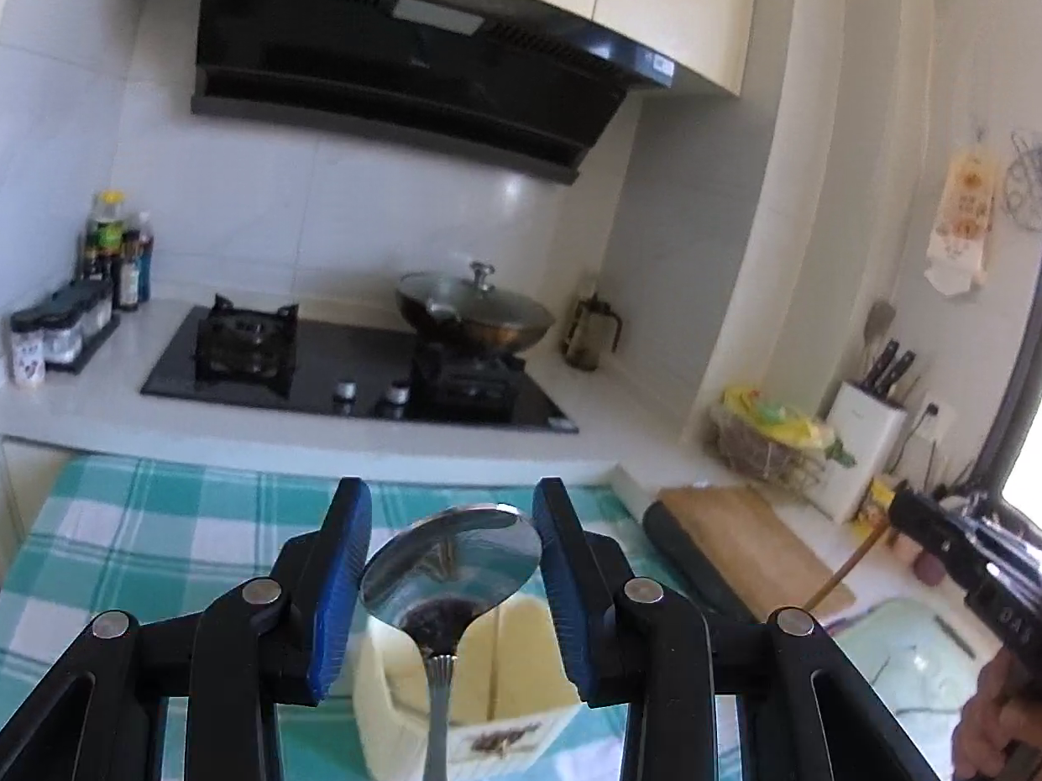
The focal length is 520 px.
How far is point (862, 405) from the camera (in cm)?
73.8
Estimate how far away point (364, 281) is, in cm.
120.1
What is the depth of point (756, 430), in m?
0.85
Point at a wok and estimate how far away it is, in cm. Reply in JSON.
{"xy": [468, 314], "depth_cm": 87.7}
